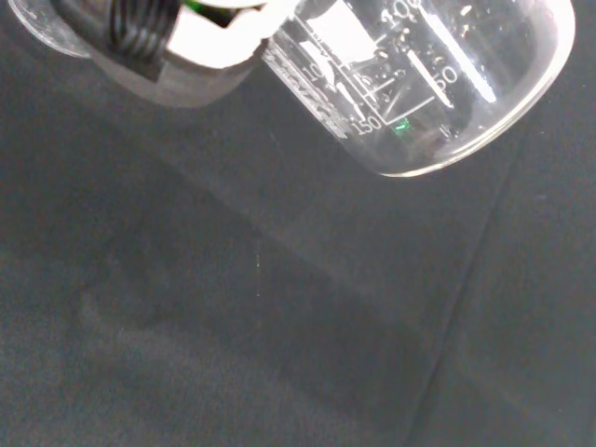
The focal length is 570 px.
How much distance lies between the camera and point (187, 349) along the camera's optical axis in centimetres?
27.7

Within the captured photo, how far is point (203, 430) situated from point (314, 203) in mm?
132

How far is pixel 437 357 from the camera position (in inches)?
14.95

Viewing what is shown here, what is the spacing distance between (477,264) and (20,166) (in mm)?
297

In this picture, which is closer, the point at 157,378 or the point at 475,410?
the point at 157,378

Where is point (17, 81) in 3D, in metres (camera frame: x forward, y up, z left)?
(0.233, 0.058, 0.115)

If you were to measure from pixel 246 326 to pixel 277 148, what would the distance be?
0.315 feet

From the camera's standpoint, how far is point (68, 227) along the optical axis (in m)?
0.245

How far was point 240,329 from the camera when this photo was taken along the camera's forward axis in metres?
0.294

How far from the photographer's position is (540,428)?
1.472 feet

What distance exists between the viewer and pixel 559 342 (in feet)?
1.519

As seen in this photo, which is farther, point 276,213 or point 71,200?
point 276,213

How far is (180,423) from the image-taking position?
27.5 cm

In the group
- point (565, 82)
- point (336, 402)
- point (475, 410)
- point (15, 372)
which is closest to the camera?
point (15, 372)

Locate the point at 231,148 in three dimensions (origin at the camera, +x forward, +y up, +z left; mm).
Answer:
(289, 39, 35)

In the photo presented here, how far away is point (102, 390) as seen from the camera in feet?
0.834

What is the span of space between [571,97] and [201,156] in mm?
336
